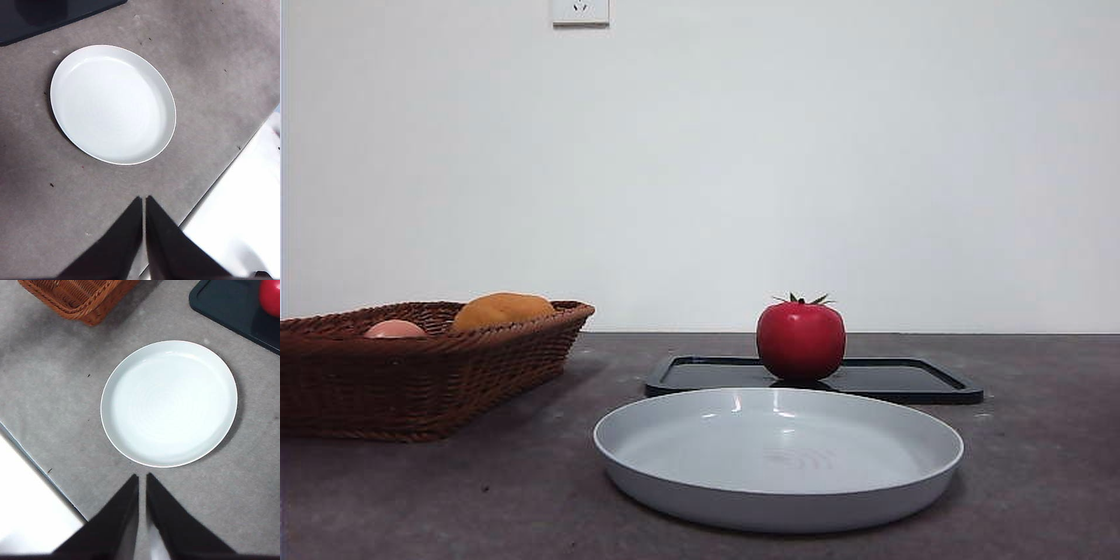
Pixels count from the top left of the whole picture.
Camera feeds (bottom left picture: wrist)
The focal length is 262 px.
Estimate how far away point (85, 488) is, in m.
0.362
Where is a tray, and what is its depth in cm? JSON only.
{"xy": [241, 310], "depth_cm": 38.6}
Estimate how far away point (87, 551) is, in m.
0.067
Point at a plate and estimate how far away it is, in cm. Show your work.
Position in the image: (170, 402)
Edges: (107, 434), (231, 373)
Apparent size = sqrt((231 - 107)^2 + (434 - 373)^2) = 138 px
Actual size ≈ 18.6 cm
Distance from the camera = focal length * actual size / apparent size = 262 * 18.6 / 138 = 35.3 cm
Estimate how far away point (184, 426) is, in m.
0.351
